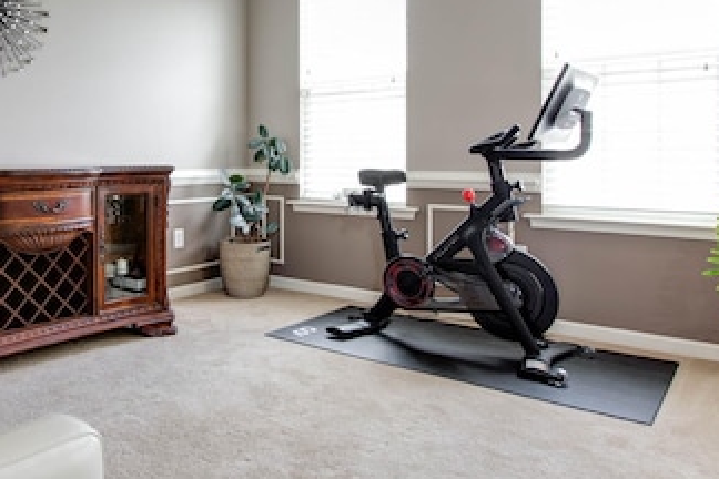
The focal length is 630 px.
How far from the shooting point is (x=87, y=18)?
3.37 m

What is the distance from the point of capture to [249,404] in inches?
102

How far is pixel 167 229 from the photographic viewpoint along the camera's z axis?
12.3ft

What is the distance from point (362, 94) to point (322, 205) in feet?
2.63

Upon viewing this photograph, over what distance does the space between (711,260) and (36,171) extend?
300 centimetres

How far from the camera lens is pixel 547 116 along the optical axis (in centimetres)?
295

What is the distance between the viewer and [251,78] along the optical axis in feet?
15.1

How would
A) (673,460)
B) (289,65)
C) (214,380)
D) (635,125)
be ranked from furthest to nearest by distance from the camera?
(289,65) → (635,125) → (214,380) → (673,460)

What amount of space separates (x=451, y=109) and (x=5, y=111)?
2.55m

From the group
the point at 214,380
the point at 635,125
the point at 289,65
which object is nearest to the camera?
the point at 214,380

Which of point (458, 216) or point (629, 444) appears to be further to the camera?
point (458, 216)

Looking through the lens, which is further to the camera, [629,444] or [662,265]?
[662,265]

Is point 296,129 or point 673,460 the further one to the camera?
point 296,129

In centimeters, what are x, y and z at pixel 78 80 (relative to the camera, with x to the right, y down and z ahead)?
(-163, -92, 337)

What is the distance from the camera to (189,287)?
4.30 meters

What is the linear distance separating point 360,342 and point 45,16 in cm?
247

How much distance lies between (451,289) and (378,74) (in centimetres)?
155

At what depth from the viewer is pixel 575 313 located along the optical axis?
147 inches

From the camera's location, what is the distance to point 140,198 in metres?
3.32

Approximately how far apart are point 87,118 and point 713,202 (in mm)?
3282

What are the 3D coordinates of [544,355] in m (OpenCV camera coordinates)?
(0.82, 0.52, 3.23)

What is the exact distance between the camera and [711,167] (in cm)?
335

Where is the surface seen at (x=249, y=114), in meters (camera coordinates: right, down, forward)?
(-0.84, -0.95, 4.64)
